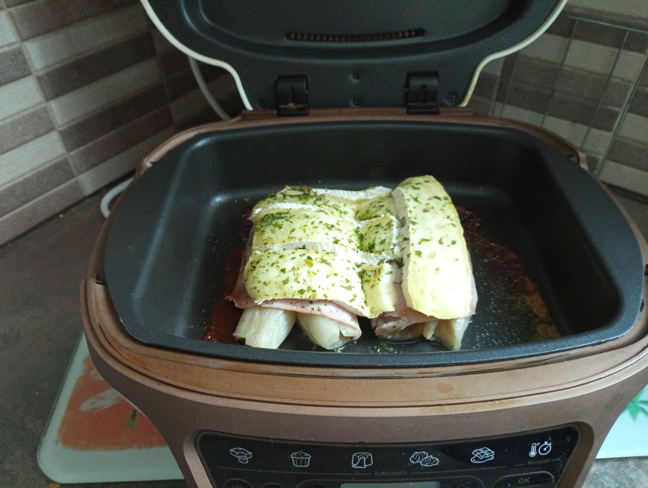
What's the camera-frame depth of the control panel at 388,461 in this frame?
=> 33.7 cm.
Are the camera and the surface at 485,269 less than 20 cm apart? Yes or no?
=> No.
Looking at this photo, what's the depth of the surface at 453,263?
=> 41.7 cm.
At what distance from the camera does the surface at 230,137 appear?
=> 49.7 cm.
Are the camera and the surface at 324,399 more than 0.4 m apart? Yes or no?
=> No.
